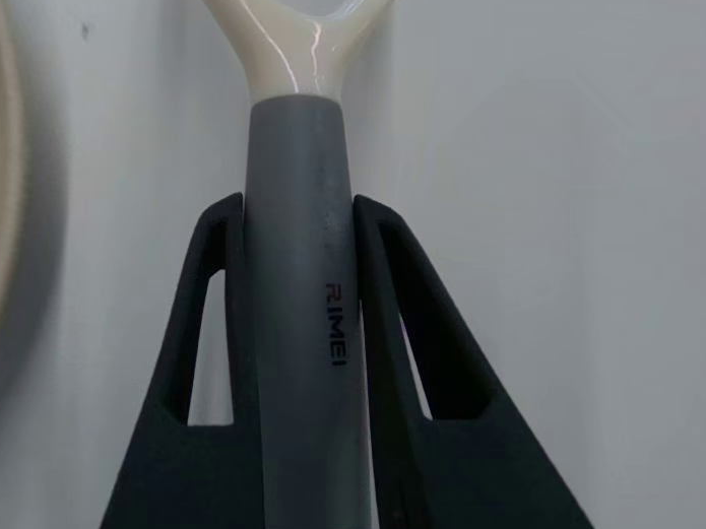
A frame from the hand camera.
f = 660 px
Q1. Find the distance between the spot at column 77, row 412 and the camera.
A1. Around 5.9 inches

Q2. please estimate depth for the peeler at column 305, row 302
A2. Around 4.4 inches

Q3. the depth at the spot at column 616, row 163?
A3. Around 7.9 inches

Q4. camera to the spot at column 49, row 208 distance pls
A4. Around 5.9 inches

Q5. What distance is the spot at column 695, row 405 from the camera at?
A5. Around 8.0 inches

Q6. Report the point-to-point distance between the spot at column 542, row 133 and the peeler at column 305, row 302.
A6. Around 4.4 inches

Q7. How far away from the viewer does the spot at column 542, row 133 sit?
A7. Around 7.7 inches

